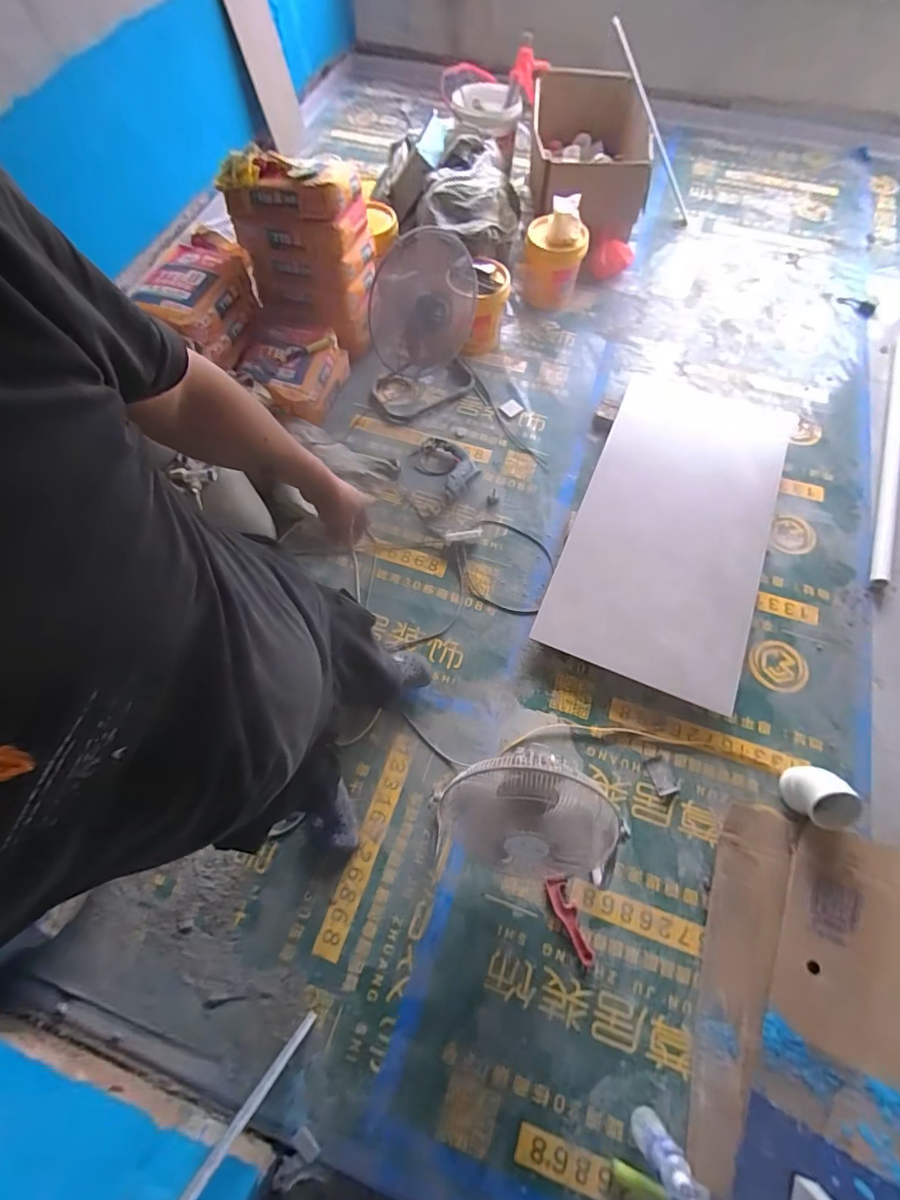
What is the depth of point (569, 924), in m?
1.193
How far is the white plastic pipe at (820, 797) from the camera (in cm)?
124.7
